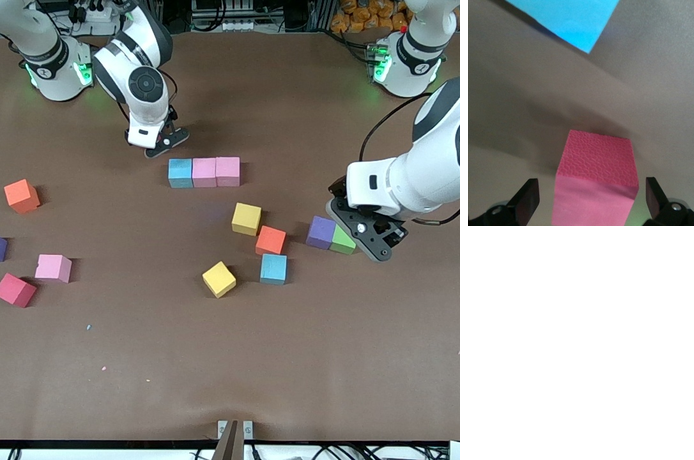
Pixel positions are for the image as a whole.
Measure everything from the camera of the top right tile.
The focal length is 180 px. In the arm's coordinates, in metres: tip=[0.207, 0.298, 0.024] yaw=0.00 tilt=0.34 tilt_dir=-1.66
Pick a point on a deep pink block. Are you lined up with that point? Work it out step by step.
Deep pink block: at (594, 188)
Spot straight below the gripper: (592, 179)
Error right in the picture ≈ 0.005 m
Error up in the picture ≈ 0.024 m (measured in the arm's xy plane; from this camera angle, the point appears below the landing spot)
Picture right, in the arm's axes = (cos(yaw), sin(yaw)) = (cos(0.00), sin(0.00)) = (1.000, 0.000)
Picture up, in the arm's axes = (-sin(yaw), cos(yaw)) = (0.000, 1.000)
Move = error right × picture right + error up × picture up = 0.005 × (1.000, 0.000) + 0.024 × (0.000, 1.000) = (0.005, 0.024) m
Goal = tip + move = (0.207, 0.298) + (0.005, 0.024) = (0.212, 0.322) m
Length of the move = √(0.005² + 0.024²) = 0.025 m
Lined up (within 0.02 m)? 0.025 ≥ 0.02, so no
